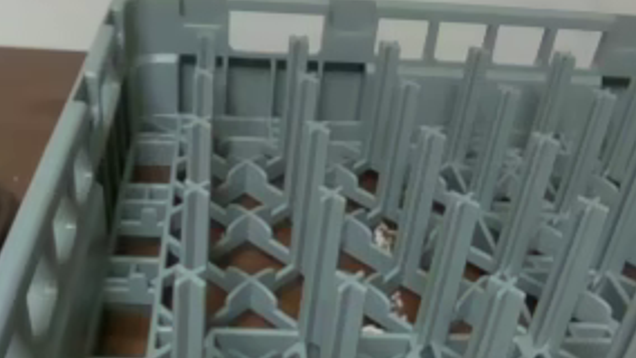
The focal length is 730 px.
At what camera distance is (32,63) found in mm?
570

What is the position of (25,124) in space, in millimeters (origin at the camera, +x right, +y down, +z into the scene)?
(-201, -38, 485)

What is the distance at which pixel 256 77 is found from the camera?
331mm

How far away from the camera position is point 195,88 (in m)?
0.311

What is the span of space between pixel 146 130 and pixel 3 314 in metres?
0.192

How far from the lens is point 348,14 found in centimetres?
31.9

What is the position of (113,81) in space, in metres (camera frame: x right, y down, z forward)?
(-0.076, -0.036, 0.263)

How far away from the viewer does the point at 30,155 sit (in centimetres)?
45.2

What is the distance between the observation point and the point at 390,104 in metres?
0.333

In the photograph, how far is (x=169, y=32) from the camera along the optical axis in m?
0.308

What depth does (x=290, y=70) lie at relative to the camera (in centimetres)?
32.2

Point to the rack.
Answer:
[446, 211]
